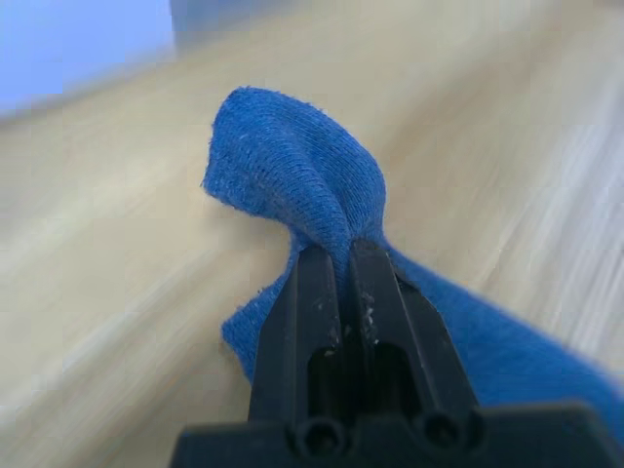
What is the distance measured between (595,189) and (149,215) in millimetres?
206

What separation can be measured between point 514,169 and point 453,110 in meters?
0.046

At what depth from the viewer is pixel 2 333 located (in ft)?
0.371

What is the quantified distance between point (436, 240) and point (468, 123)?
0.083 metres

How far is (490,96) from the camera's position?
0.223 meters

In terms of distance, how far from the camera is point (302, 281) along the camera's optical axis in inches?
3.08

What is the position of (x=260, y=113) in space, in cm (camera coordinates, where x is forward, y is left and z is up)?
(10.4, 1.4, 3.2)

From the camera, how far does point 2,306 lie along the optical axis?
0.117 meters

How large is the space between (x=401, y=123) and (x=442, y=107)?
0.031 meters

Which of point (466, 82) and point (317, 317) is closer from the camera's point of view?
point (317, 317)

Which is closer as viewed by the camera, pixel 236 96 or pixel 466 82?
pixel 236 96

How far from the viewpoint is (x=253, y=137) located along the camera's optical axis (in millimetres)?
102

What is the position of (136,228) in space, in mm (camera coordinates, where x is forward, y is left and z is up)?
(140, 64, 1)

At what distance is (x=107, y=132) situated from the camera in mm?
162

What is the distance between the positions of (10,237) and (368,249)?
0.122 meters

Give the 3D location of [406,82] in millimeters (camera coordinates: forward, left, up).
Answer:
(216, -51, 83)

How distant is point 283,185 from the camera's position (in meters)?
0.097

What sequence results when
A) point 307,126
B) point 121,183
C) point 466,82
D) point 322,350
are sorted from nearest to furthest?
point 322,350
point 307,126
point 121,183
point 466,82

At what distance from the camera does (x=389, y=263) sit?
8.1 centimetres

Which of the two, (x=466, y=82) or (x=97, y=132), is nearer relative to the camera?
(x=97, y=132)

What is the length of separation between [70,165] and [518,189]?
7.73 inches

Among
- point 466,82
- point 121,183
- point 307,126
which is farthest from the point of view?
point 466,82

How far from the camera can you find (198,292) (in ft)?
0.430
